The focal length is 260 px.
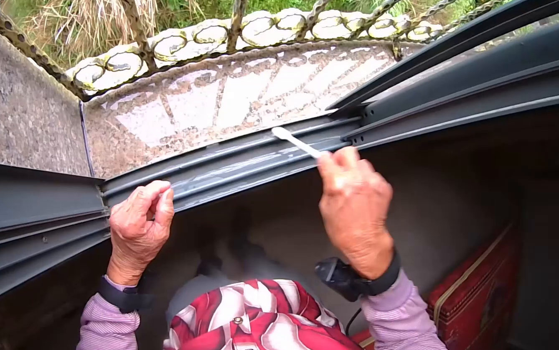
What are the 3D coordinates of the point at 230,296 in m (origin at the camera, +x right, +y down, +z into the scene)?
(-0.073, 0.180, 0.348)

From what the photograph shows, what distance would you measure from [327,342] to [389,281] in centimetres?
9.5

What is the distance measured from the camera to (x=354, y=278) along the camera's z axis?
0.266m

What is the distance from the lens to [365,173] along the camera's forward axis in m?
0.255

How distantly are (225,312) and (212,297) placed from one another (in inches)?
2.12

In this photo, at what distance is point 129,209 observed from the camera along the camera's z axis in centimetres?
23.4

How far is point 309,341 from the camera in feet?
0.737

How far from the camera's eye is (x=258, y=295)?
1.123 ft

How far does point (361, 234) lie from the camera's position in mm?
242

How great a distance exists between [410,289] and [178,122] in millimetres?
394

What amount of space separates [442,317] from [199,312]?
1.295 m

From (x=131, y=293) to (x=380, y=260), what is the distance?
29.4 cm

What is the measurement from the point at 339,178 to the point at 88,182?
322 millimetres

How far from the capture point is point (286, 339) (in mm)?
232

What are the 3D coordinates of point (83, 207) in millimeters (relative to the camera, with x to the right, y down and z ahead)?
(-247, 36, 253)

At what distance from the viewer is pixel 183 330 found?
32.5 cm

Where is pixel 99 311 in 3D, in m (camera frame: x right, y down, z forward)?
(-0.215, 0.159, 0.218)

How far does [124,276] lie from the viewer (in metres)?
0.247
